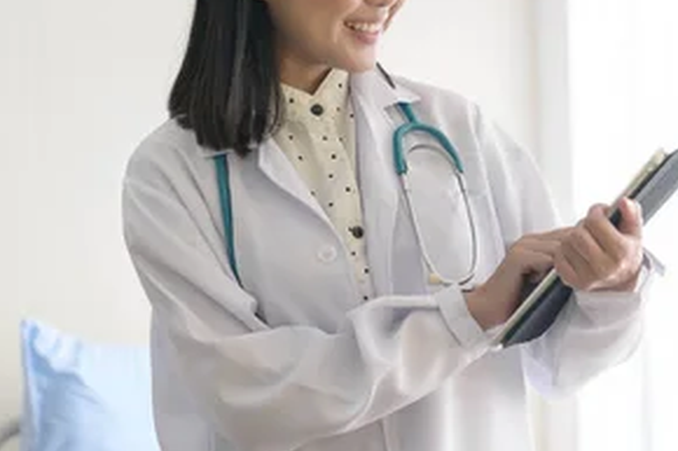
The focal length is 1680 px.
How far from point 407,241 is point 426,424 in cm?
17

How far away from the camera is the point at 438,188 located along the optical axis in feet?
5.15

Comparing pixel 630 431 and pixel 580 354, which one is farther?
pixel 630 431

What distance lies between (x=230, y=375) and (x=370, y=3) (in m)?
0.37

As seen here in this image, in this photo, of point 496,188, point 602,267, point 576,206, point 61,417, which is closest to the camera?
point 602,267

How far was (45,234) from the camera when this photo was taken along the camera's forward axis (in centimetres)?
321

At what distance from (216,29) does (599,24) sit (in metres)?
2.34

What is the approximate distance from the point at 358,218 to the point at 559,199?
2.29m

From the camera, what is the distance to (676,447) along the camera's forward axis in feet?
12.0

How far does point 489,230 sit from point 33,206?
5.77 feet

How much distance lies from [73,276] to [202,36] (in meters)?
1.68

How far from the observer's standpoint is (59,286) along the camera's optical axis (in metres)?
3.23

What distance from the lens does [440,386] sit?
4.87 ft

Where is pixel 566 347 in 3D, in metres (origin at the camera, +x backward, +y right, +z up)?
(-1.47, 0.20, -0.11)

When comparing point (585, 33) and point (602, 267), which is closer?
point (602, 267)

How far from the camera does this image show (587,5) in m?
3.81

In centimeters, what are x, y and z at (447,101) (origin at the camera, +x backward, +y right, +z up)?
(-166, 11, 12)

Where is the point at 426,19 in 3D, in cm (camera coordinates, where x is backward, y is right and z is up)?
(-370, 19, 45)

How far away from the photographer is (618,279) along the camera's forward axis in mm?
1371

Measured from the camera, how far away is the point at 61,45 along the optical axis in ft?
10.6

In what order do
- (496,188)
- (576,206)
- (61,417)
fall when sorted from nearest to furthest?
(496,188), (61,417), (576,206)

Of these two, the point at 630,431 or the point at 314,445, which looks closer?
the point at 314,445

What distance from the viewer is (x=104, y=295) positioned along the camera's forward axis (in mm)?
3279
